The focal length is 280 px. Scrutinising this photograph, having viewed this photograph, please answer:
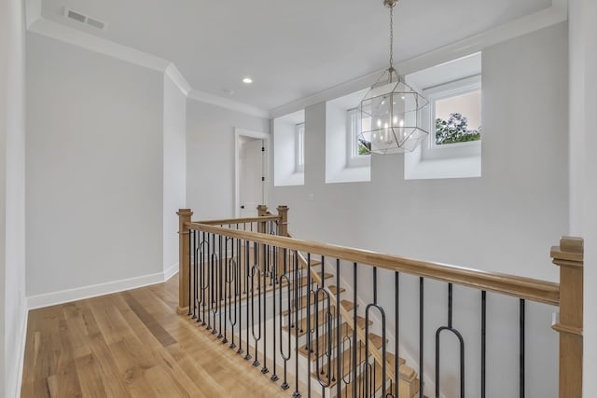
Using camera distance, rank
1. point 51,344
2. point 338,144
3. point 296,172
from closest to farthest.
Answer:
point 51,344, point 338,144, point 296,172

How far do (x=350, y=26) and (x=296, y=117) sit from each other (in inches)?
107

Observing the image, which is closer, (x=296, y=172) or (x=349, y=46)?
(x=349, y=46)

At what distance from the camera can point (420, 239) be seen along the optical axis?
336cm

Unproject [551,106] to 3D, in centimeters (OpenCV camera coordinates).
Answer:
(222, -81, 247)

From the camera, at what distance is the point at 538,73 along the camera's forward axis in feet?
8.35

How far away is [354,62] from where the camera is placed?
3.46m

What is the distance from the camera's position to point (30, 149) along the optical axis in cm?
264

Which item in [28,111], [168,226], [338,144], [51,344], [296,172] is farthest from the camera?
[296,172]

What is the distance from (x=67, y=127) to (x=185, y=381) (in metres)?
2.72

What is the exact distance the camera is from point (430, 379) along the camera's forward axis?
3.26m

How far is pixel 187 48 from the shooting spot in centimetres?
314

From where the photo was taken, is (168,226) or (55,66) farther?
(168,226)

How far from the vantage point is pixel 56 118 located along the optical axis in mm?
2787

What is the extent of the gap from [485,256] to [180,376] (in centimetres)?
290

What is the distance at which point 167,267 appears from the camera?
3650 mm

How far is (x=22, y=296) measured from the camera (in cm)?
239

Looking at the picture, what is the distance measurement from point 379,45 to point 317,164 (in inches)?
78.6

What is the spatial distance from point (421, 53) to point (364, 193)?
5.93ft

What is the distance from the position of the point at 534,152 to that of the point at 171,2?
136 inches

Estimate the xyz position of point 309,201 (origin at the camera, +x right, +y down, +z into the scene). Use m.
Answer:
(0.18, 0.05, 4.76)

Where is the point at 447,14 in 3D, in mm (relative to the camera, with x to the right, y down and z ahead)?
(1339, -1662, 2539)

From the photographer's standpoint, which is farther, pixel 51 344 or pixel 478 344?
pixel 478 344
